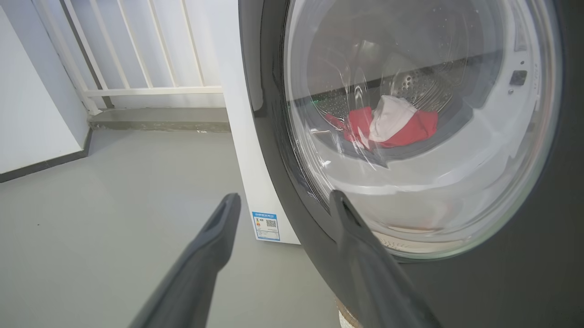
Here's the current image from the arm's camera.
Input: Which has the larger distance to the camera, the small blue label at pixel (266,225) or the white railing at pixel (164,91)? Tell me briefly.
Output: Farther: the white railing
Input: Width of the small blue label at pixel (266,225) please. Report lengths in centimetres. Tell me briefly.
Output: Around 6.8 cm across.
